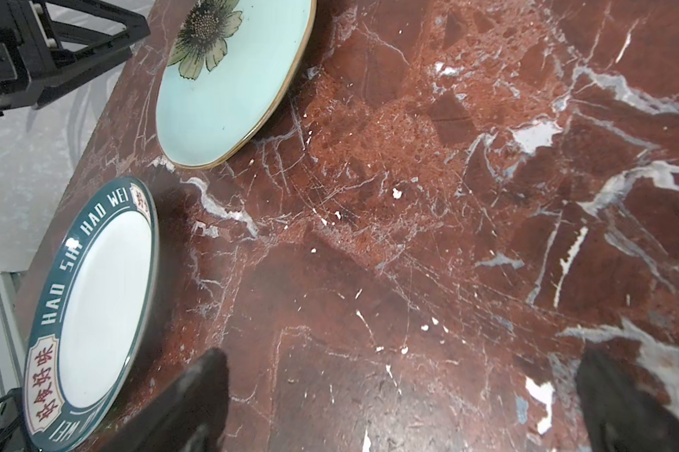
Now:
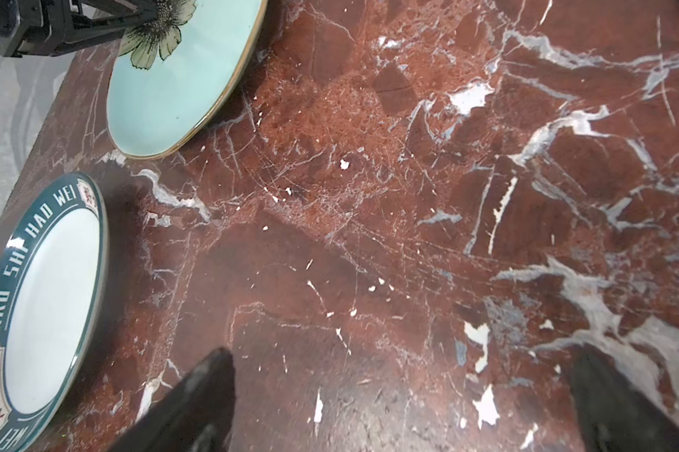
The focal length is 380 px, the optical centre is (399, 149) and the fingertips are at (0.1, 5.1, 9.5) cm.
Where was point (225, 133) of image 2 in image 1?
[273, 149]
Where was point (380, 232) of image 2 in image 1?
[434, 269]
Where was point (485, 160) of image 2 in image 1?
[552, 204]
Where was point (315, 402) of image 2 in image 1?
[363, 439]
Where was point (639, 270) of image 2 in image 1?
out of view
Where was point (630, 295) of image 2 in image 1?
out of view
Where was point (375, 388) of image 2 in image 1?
[427, 433]
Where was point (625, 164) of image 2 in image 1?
out of view
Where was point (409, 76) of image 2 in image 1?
[468, 107]
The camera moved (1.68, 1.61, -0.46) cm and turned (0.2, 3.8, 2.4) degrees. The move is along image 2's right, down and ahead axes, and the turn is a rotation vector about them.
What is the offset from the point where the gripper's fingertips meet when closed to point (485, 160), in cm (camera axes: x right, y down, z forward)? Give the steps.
Same point in image 1: (552, 204)
Lens distortion: small
With the camera's turn undone = (552, 204) rotated by (-0.2, -3.8, -2.4) degrees = (526, 198)
Disparity in x = 526 − 485 = 41 px
Pixels from centre = 526 − 399 = 127 px
Depth = (focal length × move right − pixels from centre × move ahead) / disparity = (380 × 1.68 − 127 × (-0.46)) / 41 = (638.4 − (-58.42)) / 41 = 696.82 / 41 = 17.0 cm
Right of the camera = (x − centre x) × depth / focal length = (485 − 399) × 17.0 / 380 = 3.8 cm
Down from the camera = (y − centre y) × depth / focal length = (160 − 149) × 17.0 / 380 = 0.5 cm
From the fingertips = (right, down, depth) − fingertips = (3.8, 0.5, 17.0) − (0.1, 5.1, 9.5) = (3.7, -4.6, 7.5) cm
Between the fingers? no
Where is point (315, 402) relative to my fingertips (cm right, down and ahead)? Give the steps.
Same point in image 1: (363, 439)
Lens distortion: small
With the camera's turn undone = (363, 439) rotated by (-0.2, -3.8, -2.4) degrees = (350, 445)
Disparity in y = 445 − 402 = 43 px
Pixels from centre = 445 − 149 = 296 px
Depth = (focal length × move down − pixels from centre × move ahead) / disparity = (380 × 1.61 − 296 × (-0.46)) / 43 = (611.8 − (-136.16)) / 43 = 747.96 / 43 = 17.4 cm
Right of the camera ≈ -3.8 cm
Down from the camera ≈ 10.8 cm
From the fingertips = (right, down, depth) − fingertips = (-3.8, 10.8, 17.4) − (0.1, 5.1, 9.5) = (-3.9, 5.7, 7.9) cm
Between the fingers? no
